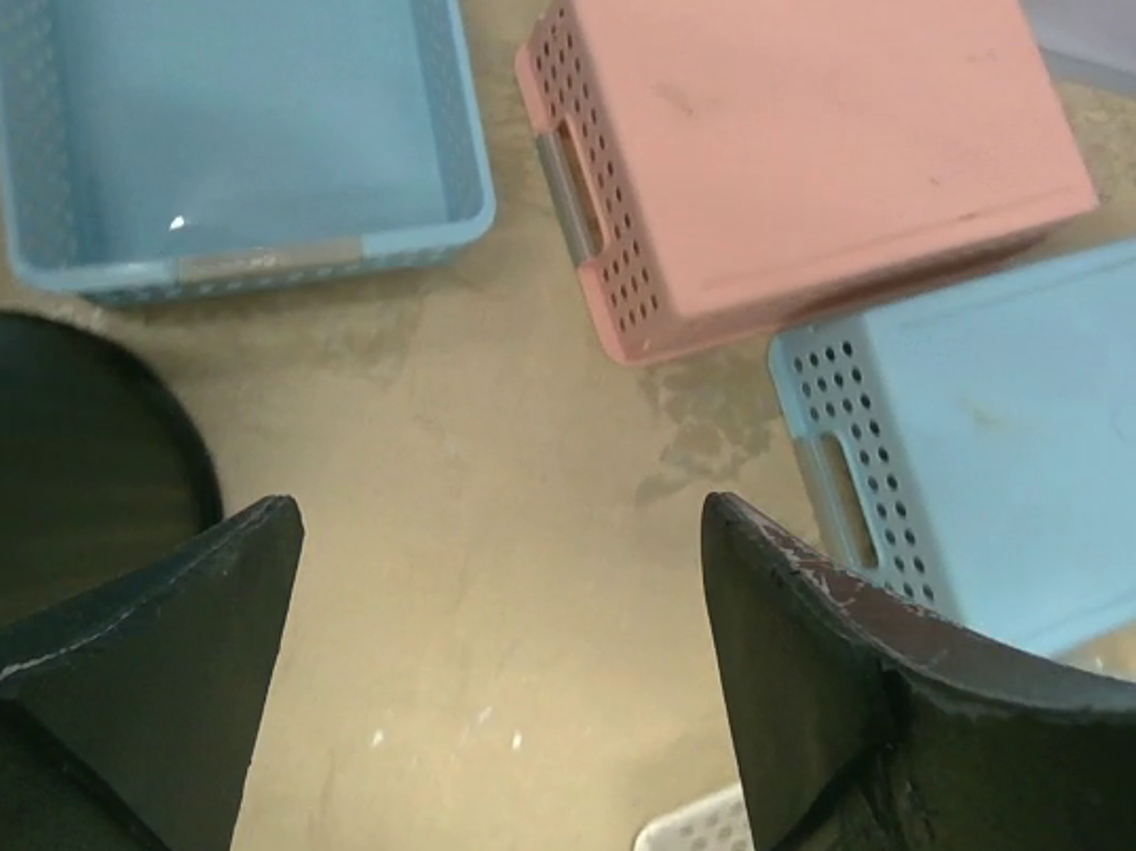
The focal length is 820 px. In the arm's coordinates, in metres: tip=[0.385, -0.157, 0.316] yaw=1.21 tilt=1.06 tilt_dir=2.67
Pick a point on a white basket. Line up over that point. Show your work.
White basket: pixel (699, 837)
Going straight down, the gripper lands at: (415, 539)
Offset right in the picture ≈ 0.156 m
Offset up in the picture ≈ -0.157 m
Picture right, in the arm's axes = (cos(yaw), sin(yaw)) = (cos(1.21), sin(1.21)) = (0.353, 0.936)
Picture up, in the arm's axes = (-sin(yaw), cos(yaw)) = (-0.936, 0.353)
Move = offset right * picture right + offset up * picture up = 0.156 * (0.353, 0.936) + (-0.157) * (-0.936, 0.353) = (0.202, 0.091) m
New position = tip + move = (0.385, -0.157) + (0.202, 0.091) = (0.587, -0.066) m
Length of the move = sqrt(0.202^2 + 0.091^2) = 0.222 m
Lined up before moving (within 0.02 m)? 0.222 >= 0.02, so no
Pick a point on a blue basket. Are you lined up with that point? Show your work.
Blue basket: pixel (231, 83)
Going straight down, the gripper lands at: (415, 539)
Offset right in the picture ≈ -0.111 m
Offset up in the picture ≈ 0.247 m
Picture right, in the arm's axes = (cos(yaw), sin(yaw)) = (cos(1.21), sin(1.21)) = (0.353, 0.936)
Picture up, in the arm's axes = (-sin(yaw), cos(yaw)) = (-0.936, 0.353)
Move = offset right * picture right + offset up * picture up = -0.111 * (0.353, 0.936) + 0.247 * (-0.936, 0.353) = (-0.270, -0.017) m
New position = tip + move = (0.385, -0.157) + (-0.270, -0.017) = (0.115, -0.174) m
Length of the move = sqrt((-0.270)^2 + (-0.017)^2) = 0.271 m
Lined up (within 0.02 m)? 0.271 >= 0.02, so no
